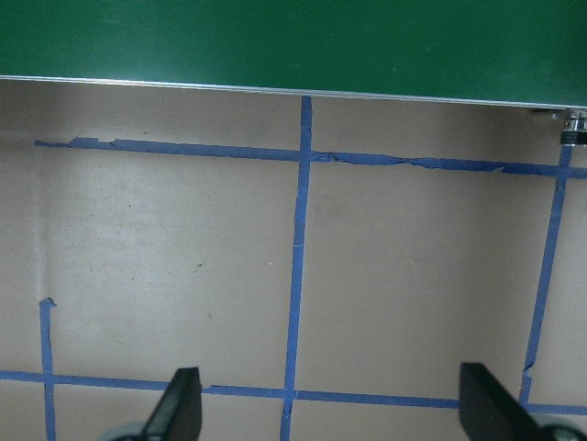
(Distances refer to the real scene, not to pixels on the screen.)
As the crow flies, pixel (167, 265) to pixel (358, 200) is 196 millimeters.
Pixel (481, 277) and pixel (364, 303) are 117 millimeters apart.
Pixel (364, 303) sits 421 millimeters from the camera.
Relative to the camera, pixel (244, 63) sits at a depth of 315 millimeters.
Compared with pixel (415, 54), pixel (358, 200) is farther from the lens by 90 millimeters.
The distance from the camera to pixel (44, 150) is 397 millimeters.
